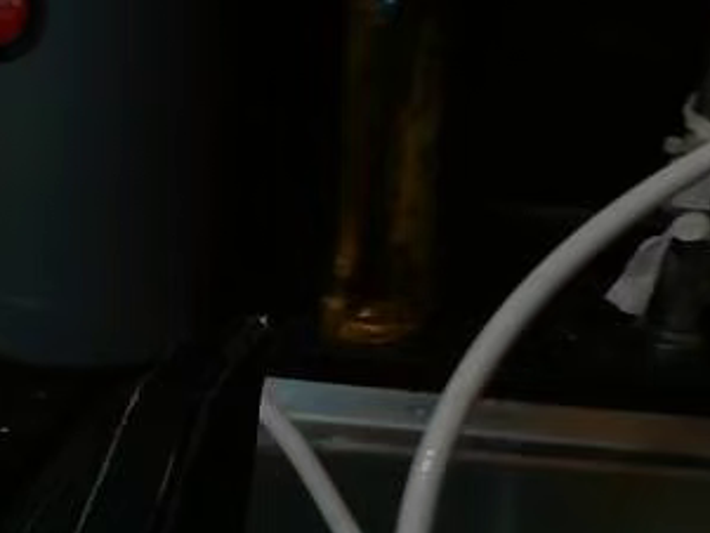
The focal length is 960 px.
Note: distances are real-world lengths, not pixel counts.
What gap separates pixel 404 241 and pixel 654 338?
0.139 meters

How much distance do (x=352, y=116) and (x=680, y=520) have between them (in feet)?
0.787

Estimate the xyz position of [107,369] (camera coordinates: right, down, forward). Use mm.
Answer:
(-109, 45, 438)

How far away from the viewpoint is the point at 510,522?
447 millimetres

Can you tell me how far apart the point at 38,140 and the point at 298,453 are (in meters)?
0.174

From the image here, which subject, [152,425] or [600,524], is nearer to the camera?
[152,425]

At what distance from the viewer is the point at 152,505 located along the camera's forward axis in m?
0.073

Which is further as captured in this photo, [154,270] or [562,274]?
[154,270]

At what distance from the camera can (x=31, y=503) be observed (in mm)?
72

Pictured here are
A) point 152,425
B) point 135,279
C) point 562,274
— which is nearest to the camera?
point 152,425

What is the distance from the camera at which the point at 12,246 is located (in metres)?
0.422

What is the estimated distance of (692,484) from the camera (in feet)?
1.424

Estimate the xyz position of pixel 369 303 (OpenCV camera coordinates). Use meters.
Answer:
(0.008, 0.017, 0.475)

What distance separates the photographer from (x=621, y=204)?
0.338 metres

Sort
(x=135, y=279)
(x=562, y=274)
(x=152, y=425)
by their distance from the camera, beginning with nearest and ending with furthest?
1. (x=152, y=425)
2. (x=562, y=274)
3. (x=135, y=279)

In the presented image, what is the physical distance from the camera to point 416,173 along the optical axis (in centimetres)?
44.6

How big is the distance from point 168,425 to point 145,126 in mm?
336

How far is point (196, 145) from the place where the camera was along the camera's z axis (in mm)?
418

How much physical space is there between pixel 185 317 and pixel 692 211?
241 millimetres

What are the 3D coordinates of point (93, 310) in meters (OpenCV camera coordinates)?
(-0.112, 0.018, 0.427)

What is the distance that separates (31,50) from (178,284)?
0.386 feet

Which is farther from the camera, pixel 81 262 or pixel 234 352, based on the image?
pixel 81 262

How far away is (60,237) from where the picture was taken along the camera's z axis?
41.4 centimetres
